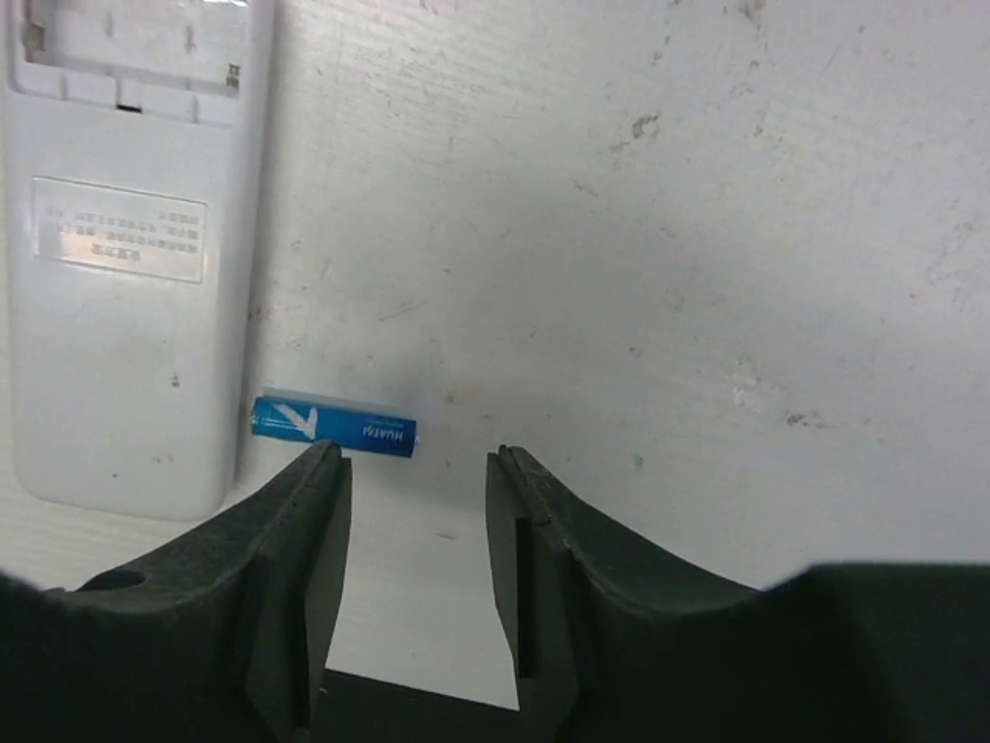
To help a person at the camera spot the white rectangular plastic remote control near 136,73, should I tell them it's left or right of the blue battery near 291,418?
left
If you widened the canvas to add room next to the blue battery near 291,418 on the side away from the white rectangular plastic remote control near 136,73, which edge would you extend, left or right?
right
